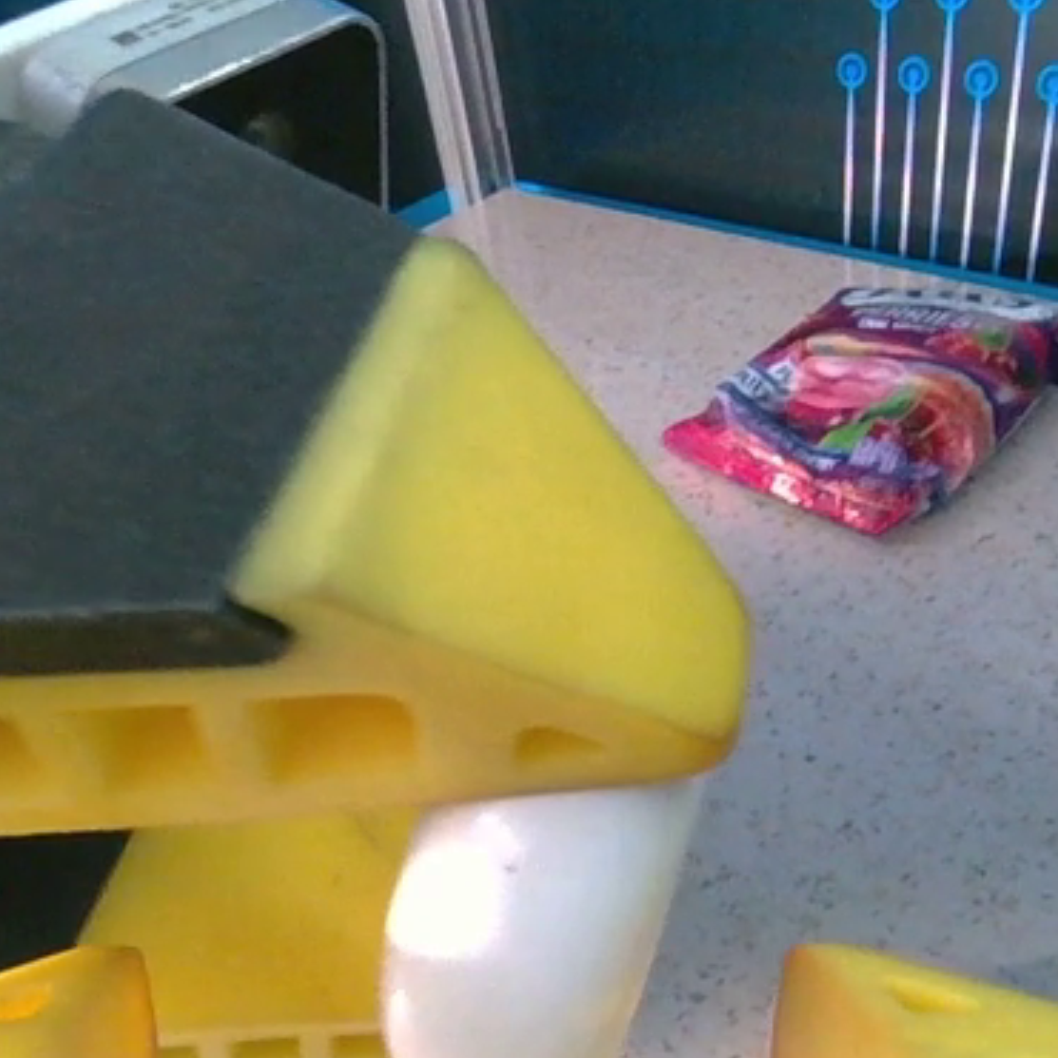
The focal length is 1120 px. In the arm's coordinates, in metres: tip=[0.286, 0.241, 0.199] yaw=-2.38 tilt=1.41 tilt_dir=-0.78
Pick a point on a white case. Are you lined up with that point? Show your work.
White case: at (529, 951)
Where the gripper would land if lowered vertically: (462, 1004)
Gap right in the image ≈ 0.008 m
Gap up in the image ≈ -0.006 m (measured in the arm's xy plane; from this camera angle, the point appears above the landing spot)
Image right, in the arm's axes = (cos(yaw), sin(yaw)) = (cos(-2.38), sin(-2.38)) = (-0.724, -0.690)
Image up, in the arm's axes = (-sin(yaw), cos(yaw)) = (0.690, -0.724)
Move = gap right * image right + gap up * image up = 0.008 * (-0.724, -0.690) + (-0.006) * (0.690, -0.724) = (-0.010, -0.001) m
New position = tip + move = (0.286, 0.241) + (-0.010, -0.001) = (0.276, 0.240) m
Distance to move = sqrt((-0.010)^2 + (-0.001)^2) = 0.010 m
Lined up (within 0.02 m)? 0.010 < 0.02, so yes
